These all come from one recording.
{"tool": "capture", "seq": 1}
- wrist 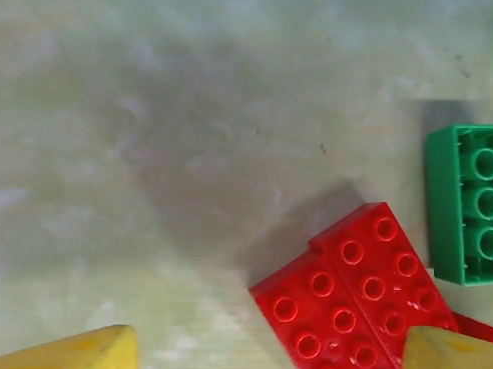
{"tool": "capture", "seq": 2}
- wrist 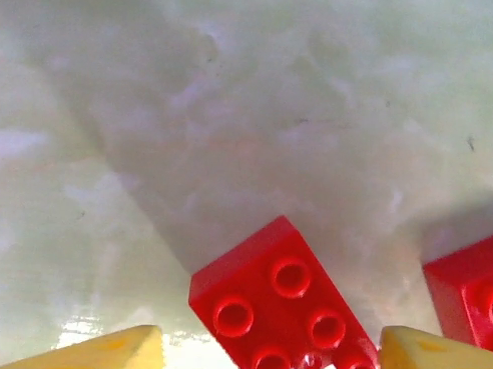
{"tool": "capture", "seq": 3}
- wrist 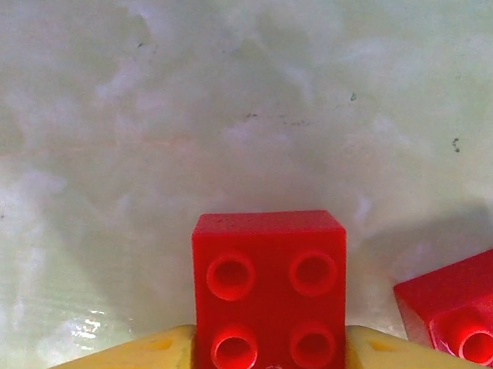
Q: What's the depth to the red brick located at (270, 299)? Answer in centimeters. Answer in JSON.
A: {"result_cm": 8.0}
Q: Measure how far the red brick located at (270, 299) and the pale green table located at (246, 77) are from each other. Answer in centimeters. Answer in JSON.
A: {"result_cm": 5.1}
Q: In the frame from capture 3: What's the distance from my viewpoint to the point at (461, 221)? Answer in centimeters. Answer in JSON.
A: {"result_cm": 9.9}
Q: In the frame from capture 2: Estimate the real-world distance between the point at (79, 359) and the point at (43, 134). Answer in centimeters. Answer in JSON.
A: {"result_cm": 5.9}
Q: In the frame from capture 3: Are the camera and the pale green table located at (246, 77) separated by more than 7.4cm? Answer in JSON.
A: {"result": true}
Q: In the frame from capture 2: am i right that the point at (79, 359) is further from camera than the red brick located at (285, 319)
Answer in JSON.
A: {"result": false}
